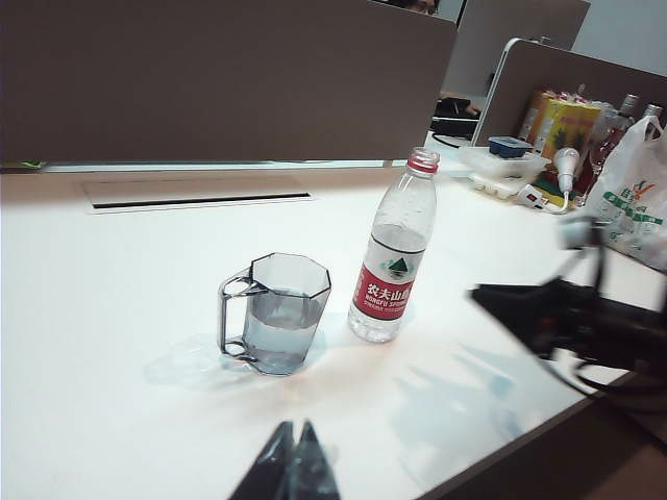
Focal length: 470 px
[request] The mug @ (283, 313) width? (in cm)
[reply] 10.2 centimeters.
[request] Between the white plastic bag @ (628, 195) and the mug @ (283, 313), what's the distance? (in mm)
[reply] 839 millimeters.
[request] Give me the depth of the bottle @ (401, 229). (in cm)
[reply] 50.1 centimeters.
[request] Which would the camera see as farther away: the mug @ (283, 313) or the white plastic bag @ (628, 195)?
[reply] The white plastic bag.
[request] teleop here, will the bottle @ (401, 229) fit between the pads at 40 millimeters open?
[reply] No.
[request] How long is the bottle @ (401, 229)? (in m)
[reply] 0.229 meters.
